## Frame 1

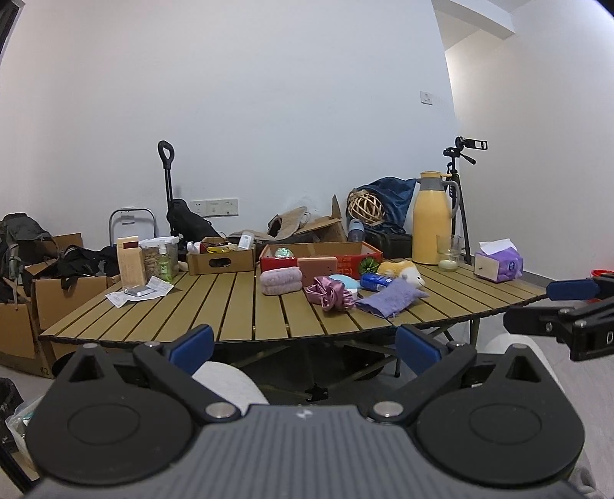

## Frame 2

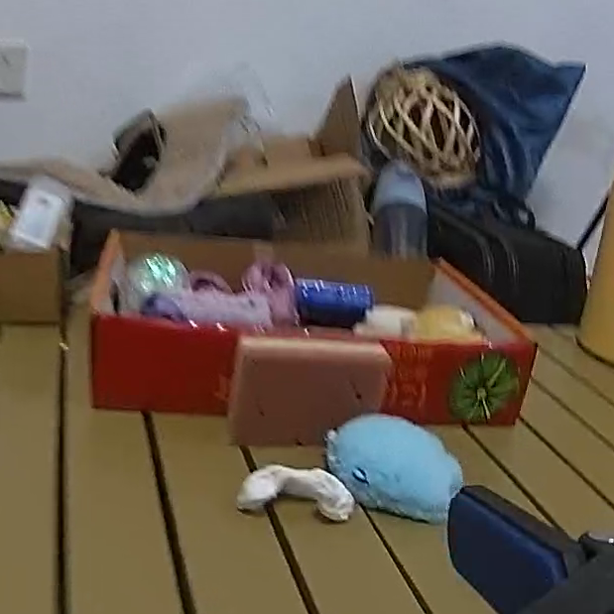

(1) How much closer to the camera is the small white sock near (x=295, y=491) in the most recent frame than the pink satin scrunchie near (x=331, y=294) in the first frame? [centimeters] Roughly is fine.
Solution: 11
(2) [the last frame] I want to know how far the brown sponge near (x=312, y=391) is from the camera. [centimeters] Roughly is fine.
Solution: 46
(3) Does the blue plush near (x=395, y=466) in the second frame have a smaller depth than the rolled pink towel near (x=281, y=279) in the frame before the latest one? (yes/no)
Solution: yes
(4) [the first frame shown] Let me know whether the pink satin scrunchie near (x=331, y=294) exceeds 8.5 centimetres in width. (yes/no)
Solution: no
